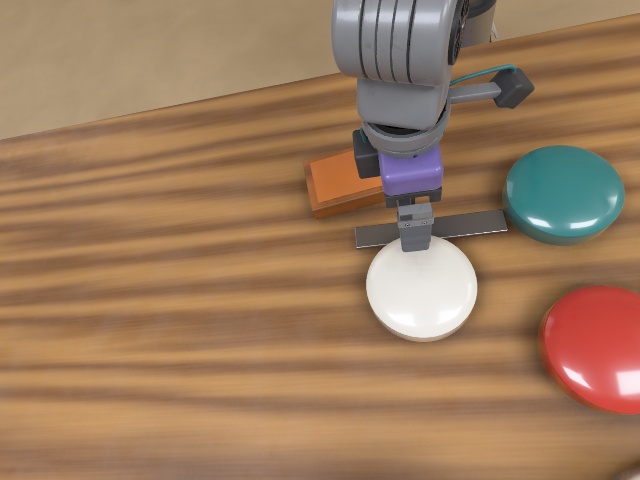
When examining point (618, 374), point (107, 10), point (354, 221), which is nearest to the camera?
point (618, 374)

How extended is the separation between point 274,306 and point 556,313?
0.310 meters

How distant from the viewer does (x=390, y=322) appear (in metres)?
0.436

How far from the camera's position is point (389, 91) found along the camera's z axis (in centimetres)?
28.4

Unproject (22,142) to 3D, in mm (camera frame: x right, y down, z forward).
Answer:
(-549, -180, 749)

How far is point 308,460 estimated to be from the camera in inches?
16.83

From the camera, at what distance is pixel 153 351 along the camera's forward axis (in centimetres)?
51.8

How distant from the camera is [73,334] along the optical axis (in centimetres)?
55.5

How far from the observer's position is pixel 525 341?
0.429 metres

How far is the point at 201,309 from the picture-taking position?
528 millimetres

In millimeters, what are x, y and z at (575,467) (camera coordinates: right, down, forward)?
(237, 211, 376)

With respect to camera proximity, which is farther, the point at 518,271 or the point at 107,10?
the point at 107,10

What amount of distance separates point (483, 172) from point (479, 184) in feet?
0.061

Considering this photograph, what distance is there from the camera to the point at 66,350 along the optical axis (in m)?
0.547

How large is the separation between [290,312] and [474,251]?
0.233 metres

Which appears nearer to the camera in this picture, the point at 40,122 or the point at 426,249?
the point at 426,249

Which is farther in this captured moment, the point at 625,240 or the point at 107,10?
the point at 107,10

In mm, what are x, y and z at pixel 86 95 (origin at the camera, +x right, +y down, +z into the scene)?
(-1168, -723, 2029)

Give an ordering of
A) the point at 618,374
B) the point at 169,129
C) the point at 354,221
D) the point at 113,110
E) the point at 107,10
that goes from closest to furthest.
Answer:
the point at 618,374 → the point at 354,221 → the point at 169,129 → the point at 113,110 → the point at 107,10

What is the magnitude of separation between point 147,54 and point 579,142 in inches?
83.63

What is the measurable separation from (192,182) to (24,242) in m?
0.291

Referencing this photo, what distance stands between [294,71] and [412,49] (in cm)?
168.1

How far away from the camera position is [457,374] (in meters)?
0.430
